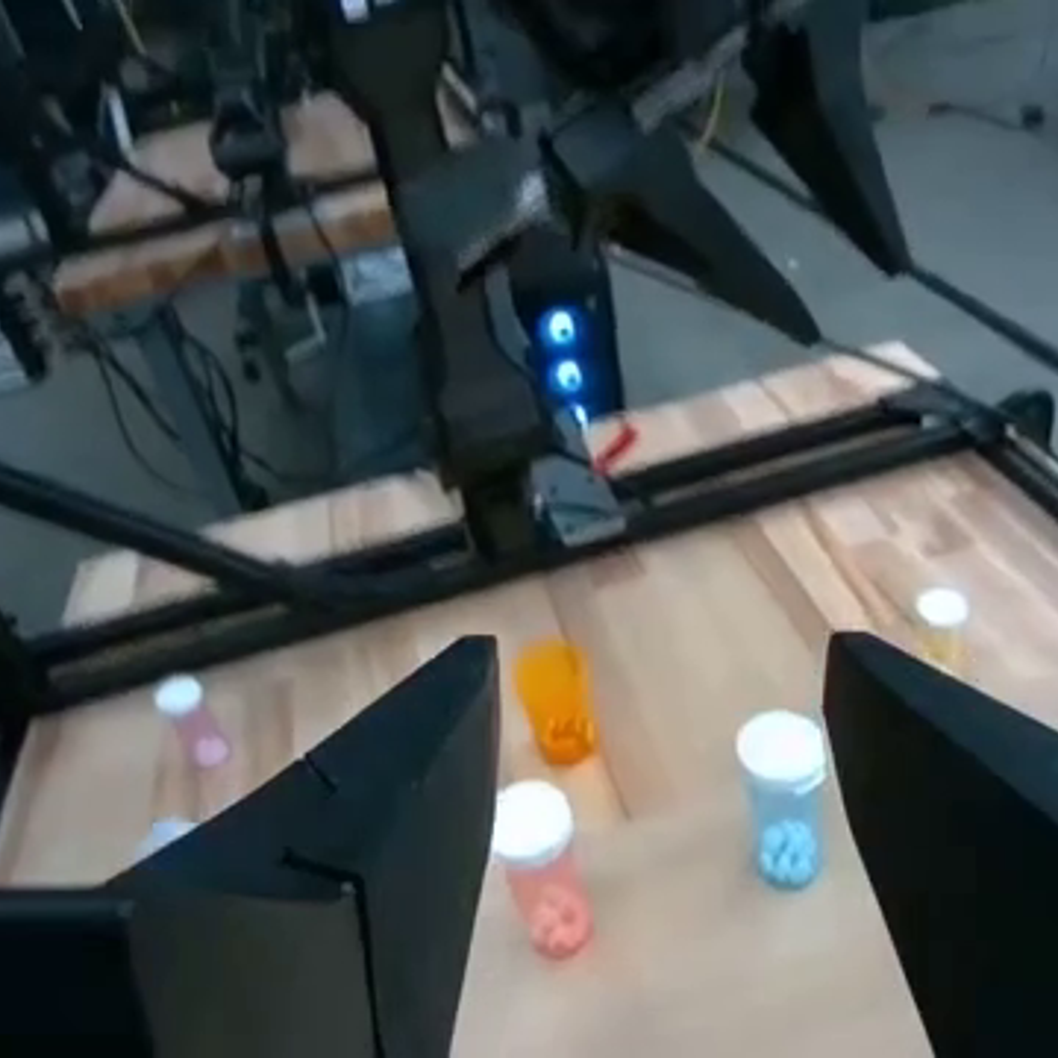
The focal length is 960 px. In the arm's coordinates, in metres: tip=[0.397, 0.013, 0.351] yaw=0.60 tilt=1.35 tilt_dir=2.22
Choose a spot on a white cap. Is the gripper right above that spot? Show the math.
White cap: at (530, 841)
Going straight down, the gripper lands: below the picture
Error right in the picture ≈ -0.057 m
Error up in the picture ≈ 0.101 m
Picture right, in the arm's axes = (cos(yaw), sin(yaw)) = (cos(0.60), sin(0.60)) = (0.825, 0.565)
Picture up, in the arm's axes = (-sin(yaw), cos(yaw)) = (-0.565, 0.825)
Move = error right · picture right + error up · picture up = -0.057 · (0.825, 0.565) + 0.101 · (-0.565, 0.825) = (-0.104, 0.051) m
Goal = tip + move = (0.397, 0.013) + (-0.104, 0.051) = (0.293, 0.064) m
Distance to move = √((-0.104)² + 0.051²) = 0.116 m
Lined up (within 0.02 m)? 0.116 ≥ 0.02, so no
